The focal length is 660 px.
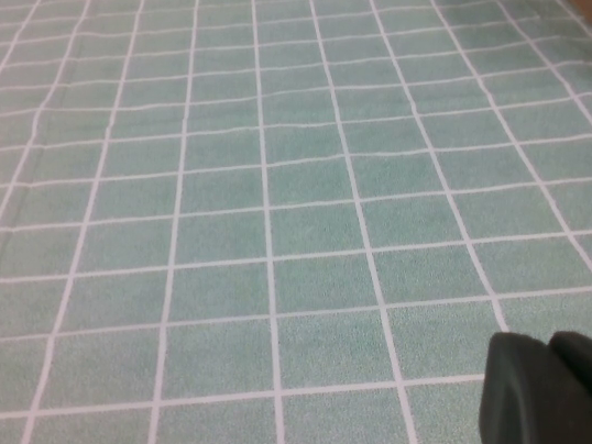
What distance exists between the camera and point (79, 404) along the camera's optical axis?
273 mm

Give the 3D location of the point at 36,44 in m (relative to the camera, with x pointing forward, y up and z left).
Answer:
(0.551, 0.146, 0.213)

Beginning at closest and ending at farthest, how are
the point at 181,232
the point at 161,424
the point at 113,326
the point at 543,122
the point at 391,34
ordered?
the point at 161,424
the point at 113,326
the point at 181,232
the point at 543,122
the point at 391,34

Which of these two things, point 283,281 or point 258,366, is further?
point 283,281

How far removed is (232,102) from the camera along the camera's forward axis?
459 millimetres

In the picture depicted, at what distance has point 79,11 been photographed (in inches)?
23.70

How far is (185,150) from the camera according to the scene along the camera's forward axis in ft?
1.370

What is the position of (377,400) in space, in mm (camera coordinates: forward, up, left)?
(266, -72, -33)

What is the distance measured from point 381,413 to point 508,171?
0.179 metres

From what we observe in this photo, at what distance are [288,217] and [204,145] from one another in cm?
9.3

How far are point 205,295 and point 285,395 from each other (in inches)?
2.79

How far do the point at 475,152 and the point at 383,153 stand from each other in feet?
0.175

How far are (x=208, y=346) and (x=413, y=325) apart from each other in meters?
0.091

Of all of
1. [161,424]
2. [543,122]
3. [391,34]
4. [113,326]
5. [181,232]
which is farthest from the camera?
[391,34]

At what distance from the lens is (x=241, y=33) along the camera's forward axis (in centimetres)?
54.4

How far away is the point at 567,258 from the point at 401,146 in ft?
0.404

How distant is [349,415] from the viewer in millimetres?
262

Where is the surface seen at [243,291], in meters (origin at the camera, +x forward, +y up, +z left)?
(0.318, -0.034, 0.025)

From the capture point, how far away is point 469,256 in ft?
1.076

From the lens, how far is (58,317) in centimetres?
31.3

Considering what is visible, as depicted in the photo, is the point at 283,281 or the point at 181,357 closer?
the point at 181,357

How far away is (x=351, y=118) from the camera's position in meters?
0.434

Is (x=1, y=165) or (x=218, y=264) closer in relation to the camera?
(x=218, y=264)
